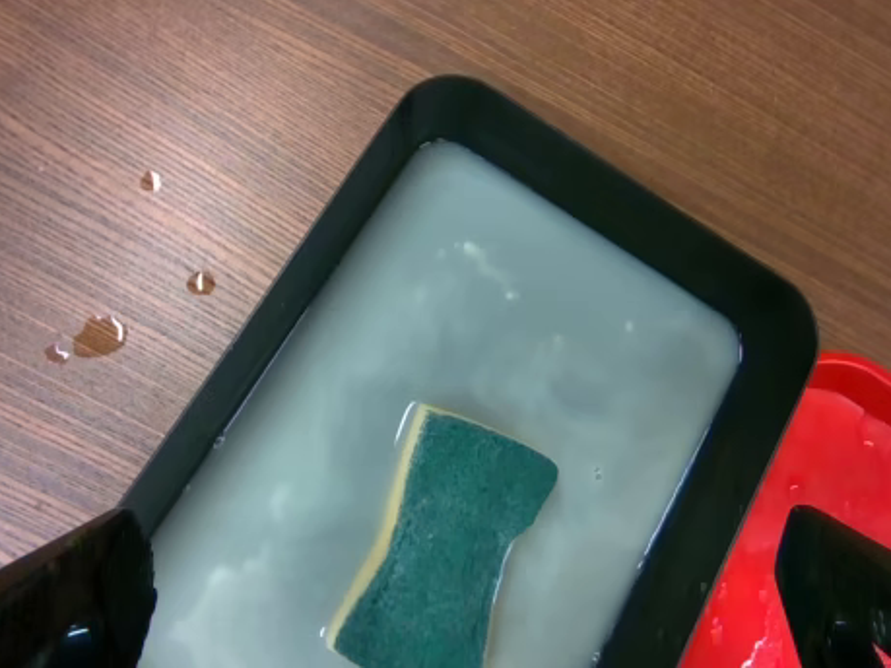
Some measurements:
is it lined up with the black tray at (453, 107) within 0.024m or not Nope.
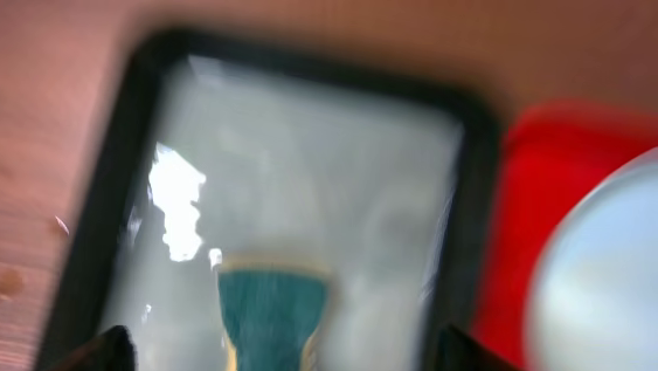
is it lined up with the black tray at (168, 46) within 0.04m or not Nope.
